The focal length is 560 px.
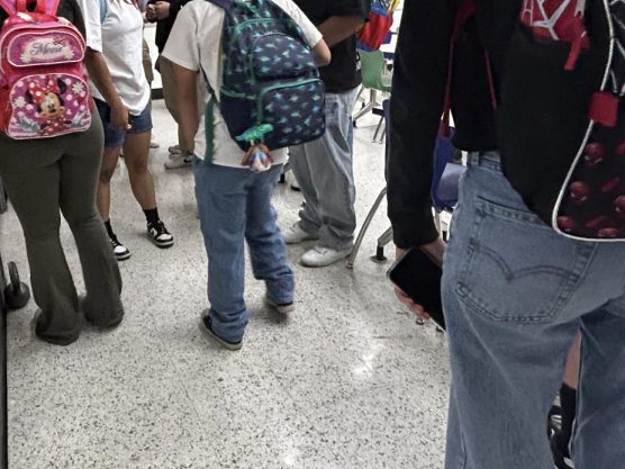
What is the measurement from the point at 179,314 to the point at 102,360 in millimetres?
352

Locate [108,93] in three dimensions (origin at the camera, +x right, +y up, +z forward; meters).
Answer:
(-0.70, 0.48, 1.80)

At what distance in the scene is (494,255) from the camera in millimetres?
667

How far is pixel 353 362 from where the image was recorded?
6.06 feet

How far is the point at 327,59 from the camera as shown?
1.59 metres

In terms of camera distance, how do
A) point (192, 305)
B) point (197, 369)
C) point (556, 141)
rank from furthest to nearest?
point (192, 305) > point (197, 369) > point (556, 141)

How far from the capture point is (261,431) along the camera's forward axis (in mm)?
1543

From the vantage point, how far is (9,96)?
1.25 meters

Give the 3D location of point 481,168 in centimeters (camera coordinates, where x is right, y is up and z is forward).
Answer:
(18, 8, 69)

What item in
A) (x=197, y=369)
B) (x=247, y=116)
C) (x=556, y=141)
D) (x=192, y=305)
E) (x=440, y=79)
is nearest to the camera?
(x=556, y=141)

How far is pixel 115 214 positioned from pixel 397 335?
5.06 ft

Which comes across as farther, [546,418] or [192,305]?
[192,305]

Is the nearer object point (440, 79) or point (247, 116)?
point (440, 79)

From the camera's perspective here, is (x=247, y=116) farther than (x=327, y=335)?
No

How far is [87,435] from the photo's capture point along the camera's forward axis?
4.76 ft

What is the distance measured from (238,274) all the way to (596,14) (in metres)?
1.35

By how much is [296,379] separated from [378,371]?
0.25m

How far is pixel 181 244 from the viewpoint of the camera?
2513mm

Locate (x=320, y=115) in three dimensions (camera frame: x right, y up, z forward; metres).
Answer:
(0.01, 0.33, 1.53)

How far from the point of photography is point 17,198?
4.82ft

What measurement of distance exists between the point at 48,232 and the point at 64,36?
597 millimetres

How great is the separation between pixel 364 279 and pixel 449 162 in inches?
23.8

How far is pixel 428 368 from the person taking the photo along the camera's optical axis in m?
1.85
